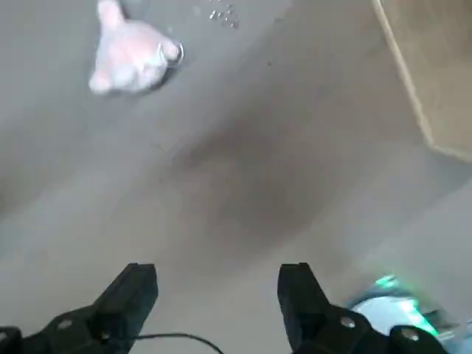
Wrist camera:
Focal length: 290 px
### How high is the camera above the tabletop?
16 in

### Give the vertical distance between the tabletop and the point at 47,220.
0 in

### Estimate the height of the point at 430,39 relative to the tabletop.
3 in

